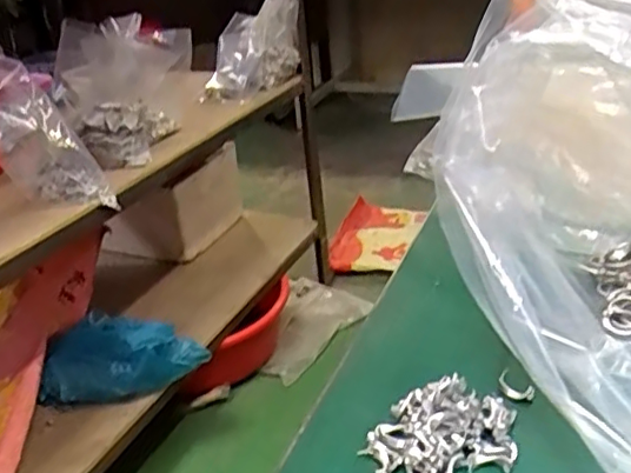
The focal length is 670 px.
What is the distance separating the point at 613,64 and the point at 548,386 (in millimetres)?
138

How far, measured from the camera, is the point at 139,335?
1123 mm

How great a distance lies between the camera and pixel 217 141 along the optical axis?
1640mm

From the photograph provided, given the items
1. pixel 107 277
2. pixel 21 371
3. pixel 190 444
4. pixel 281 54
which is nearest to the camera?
pixel 21 371

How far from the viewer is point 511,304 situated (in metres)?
0.309

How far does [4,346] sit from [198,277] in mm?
518

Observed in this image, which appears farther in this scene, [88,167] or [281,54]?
[281,54]

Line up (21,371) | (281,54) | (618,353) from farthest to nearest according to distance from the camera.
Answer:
(281,54), (21,371), (618,353)

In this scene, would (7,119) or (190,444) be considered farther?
(190,444)

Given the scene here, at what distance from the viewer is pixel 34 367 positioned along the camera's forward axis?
3.677 ft

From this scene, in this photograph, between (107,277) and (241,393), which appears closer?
(241,393)

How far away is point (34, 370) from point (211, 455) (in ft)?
1.270

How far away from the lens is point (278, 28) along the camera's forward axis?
1461 mm

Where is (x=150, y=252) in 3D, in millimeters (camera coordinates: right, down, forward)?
(-400, 38, 1607)

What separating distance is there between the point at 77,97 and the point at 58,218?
243 mm

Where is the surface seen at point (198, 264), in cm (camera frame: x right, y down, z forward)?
(-28.8, 6.8, 164.2)

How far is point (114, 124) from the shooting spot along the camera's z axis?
3.538 ft

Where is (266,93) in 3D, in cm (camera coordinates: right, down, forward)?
(-10.4, -30.3, 142.1)

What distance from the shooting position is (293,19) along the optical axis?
5.087ft

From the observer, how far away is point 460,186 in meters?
0.316

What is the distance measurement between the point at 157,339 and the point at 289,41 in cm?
74.3

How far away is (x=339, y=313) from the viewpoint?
167.8 cm

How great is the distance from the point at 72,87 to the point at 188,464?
28.66 inches
